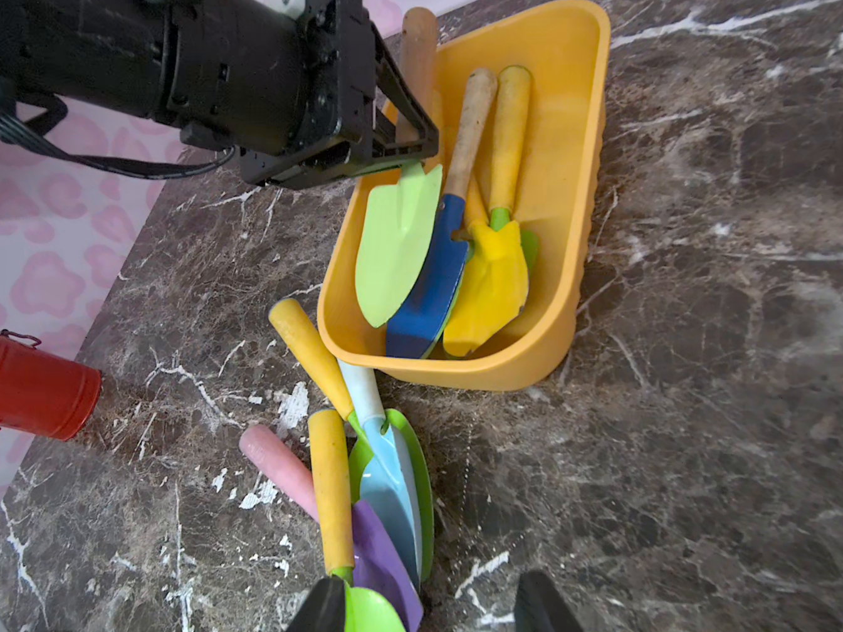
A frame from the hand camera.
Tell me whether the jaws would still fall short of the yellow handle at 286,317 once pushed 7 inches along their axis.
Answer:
yep
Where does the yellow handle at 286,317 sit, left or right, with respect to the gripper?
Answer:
left
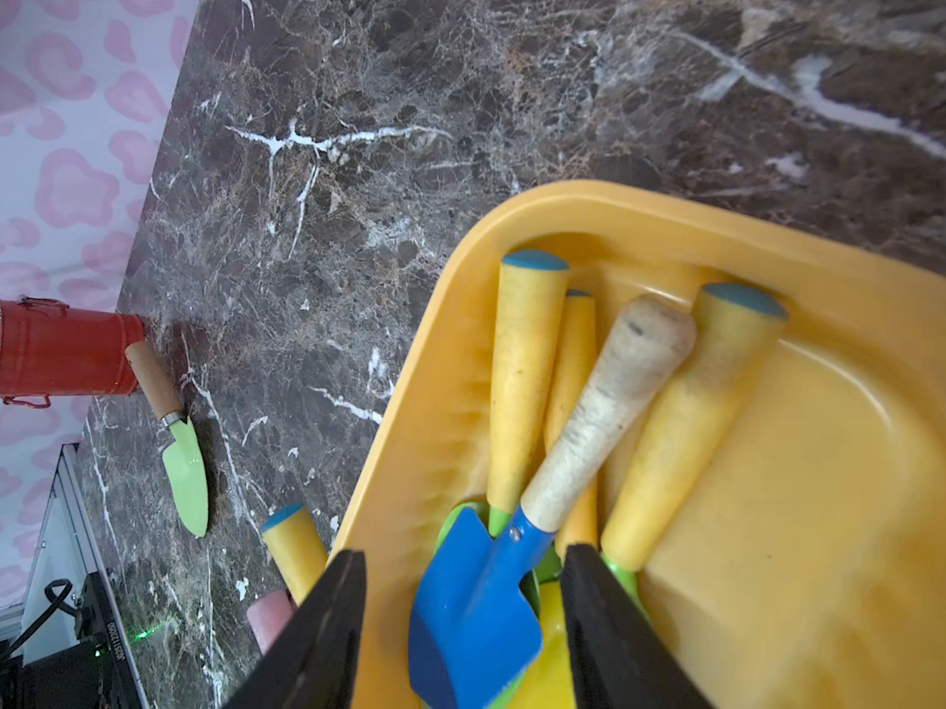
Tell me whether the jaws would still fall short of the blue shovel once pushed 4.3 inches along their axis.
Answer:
nope
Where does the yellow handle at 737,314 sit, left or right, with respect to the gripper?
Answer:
right
